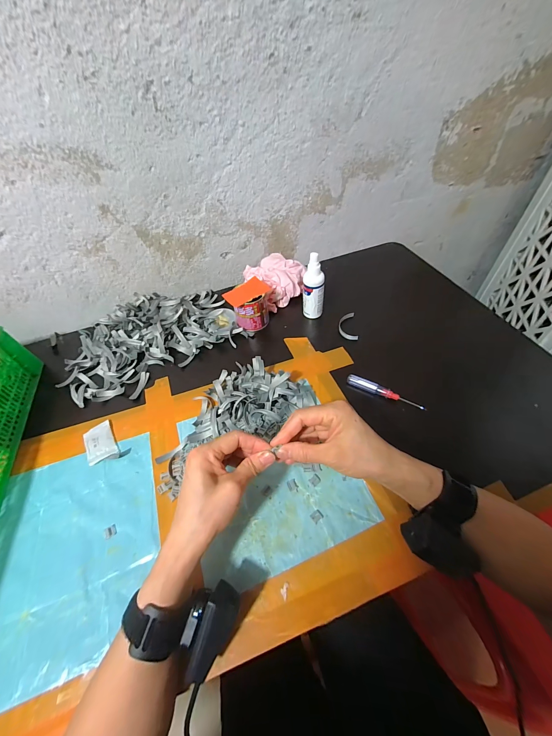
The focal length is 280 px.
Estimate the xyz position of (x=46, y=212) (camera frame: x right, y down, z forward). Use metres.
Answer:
(-0.366, -0.248, 0.445)

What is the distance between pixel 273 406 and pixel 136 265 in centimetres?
39.6

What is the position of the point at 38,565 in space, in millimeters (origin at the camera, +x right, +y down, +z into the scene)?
(-281, 233, 329)

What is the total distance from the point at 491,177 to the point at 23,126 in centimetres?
93.4

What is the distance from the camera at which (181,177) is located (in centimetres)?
47.2

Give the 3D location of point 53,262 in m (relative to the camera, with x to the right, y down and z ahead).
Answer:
(-0.397, -0.189, 0.497)

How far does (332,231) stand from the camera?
2.108ft

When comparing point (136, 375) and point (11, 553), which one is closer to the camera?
point (11, 553)

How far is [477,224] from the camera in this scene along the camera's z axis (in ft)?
2.580

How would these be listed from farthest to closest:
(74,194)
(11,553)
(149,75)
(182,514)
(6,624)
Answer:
1. (74,194)
2. (149,75)
3. (11,553)
4. (6,624)
5. (182,514)

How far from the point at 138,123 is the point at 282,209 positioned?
0.272 meters

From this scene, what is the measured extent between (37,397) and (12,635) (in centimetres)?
33.6

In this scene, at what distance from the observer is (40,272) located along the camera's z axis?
50.0 cm

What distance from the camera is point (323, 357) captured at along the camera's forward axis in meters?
0.502

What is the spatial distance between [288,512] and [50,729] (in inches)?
11.11

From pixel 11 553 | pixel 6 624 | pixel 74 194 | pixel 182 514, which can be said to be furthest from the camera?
pixel 74 194

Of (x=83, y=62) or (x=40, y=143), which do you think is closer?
(x=83, y=62)

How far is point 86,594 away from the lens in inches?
12.24

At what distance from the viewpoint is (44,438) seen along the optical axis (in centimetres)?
44.0

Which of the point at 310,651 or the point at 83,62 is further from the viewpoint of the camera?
the point at 310,651

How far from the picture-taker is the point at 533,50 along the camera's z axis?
20.34 inches

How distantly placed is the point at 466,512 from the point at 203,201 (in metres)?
0.601

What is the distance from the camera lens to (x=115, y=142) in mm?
414
